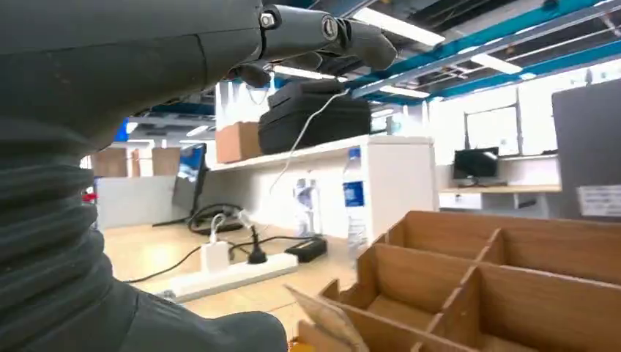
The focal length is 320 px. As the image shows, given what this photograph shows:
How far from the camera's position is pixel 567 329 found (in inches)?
7.39

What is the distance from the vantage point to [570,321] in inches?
7.32

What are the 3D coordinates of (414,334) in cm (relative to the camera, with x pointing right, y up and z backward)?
(6.1, -9.1, -18.4)

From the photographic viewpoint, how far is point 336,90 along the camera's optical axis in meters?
0.696

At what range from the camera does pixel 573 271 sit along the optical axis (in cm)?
22.4

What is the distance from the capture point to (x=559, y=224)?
0.745 ft

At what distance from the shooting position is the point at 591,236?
8.48 inches

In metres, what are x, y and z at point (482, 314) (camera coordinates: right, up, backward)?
(0.122, -0.096, -0.222)

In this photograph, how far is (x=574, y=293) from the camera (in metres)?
0.183

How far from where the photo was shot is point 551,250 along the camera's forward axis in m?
0.231

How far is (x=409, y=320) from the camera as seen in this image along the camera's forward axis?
25.2 centimetres
